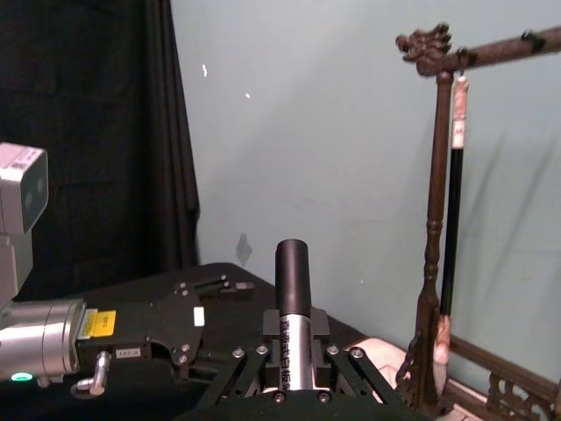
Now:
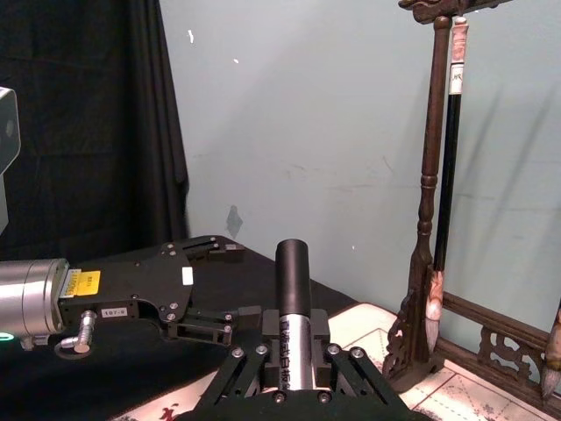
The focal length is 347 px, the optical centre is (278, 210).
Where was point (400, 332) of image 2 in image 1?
[408, 374]
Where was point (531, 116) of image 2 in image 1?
[534, 161]
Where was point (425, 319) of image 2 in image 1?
[433, 363]
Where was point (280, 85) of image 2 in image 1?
[290, 120]
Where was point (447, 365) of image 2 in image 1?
[457, 408]
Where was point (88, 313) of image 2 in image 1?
[103, 354]
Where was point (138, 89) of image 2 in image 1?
[153, 119]
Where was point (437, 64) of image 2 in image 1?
[440, 116]
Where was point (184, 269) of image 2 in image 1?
[196, 309]
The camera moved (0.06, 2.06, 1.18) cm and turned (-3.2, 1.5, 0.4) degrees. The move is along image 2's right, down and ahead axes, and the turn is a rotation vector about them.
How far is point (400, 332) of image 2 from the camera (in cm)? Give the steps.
Same point in image 1: (408, 374)
Lens distortion: small
Corrected for the turn = (408, 374) rotated by (3.2, -1.5, -0.4) degrees = (396, 349)
Shift in y = 349 − 332 = 17 px
Pixels from centre = 349 − 210 = 139 px
Depth = (focal length × move down − pixels from centre × move ahead) ÷ shift = (347 × 2.06 − 139 × 1.18) ÷ 17 = (714.82 − 164.02) ÷ 17 = 550.8 ÷ 17 = 32.4 cm
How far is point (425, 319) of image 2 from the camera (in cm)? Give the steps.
Same point in image 1: (433, 363)
Lens distortion: small
Corrected for the turn = (433, 363) rotated by (3.2, -1.5, -0.4) degrees = (420, 338)
Shift in y = 338 − 319 = 19 px
Pixels from centre = 338 − 210 = 128 px
Depth = (focal length × move down − pixels from centre × move ahead) ÷ shift = (347 × 2.06 − 128 × 1.18) ÷ 19 = (714.82 − 151.04) ÷ 19 = 563.78 ÷ 19 = 29.7 cm
